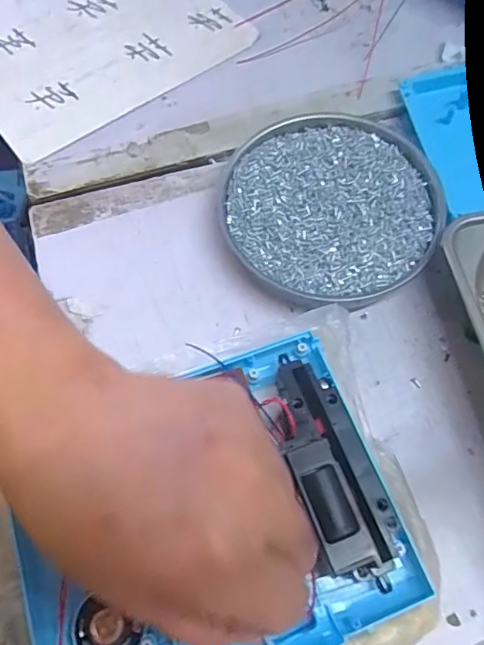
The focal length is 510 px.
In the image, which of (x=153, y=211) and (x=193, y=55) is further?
(x=193, y=55)

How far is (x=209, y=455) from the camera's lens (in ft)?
0.519

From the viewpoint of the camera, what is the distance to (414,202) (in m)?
0.324

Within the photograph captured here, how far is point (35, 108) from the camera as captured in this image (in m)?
0.383

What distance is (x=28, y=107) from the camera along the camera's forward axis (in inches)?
15.08

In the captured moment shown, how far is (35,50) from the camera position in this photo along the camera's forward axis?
40.8cm

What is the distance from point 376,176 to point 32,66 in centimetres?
28.0

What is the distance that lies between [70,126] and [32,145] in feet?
0.101

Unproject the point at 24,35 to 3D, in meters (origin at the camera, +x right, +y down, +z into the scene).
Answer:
(-0.175, -0.231, 0.412)

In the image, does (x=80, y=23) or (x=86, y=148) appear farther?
(x=80, y=23)

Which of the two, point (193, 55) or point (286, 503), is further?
point (193, 55)

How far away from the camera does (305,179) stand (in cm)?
33.7

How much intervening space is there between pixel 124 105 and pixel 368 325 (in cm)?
24.0

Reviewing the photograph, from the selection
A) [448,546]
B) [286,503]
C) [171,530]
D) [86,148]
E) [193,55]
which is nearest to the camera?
[171,530]

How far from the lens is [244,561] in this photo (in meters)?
0.149

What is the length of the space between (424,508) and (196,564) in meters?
0.167

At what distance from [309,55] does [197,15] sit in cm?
10.3

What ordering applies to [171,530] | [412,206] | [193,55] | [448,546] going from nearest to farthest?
[171,530], [448,546], [412,206], [193,55]

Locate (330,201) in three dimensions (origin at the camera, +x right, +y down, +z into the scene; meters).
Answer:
(0.057, -0.078, 0.331)

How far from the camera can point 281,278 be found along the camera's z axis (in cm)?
31.0

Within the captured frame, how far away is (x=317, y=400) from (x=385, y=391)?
0.071m

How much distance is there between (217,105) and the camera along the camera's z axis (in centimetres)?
37.6

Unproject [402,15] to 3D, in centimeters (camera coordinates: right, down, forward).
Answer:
(12.3, -23.5, 39.3)
